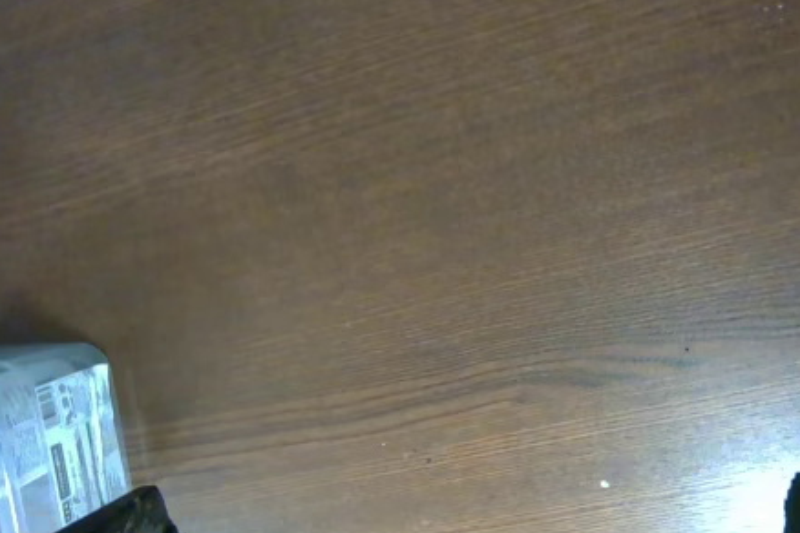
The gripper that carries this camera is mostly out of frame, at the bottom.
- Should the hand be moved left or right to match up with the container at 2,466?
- left
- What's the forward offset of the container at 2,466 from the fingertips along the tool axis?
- around 0.153 meters
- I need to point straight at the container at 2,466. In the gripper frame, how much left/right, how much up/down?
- left: 0.220 meters / down: 0.120 meters
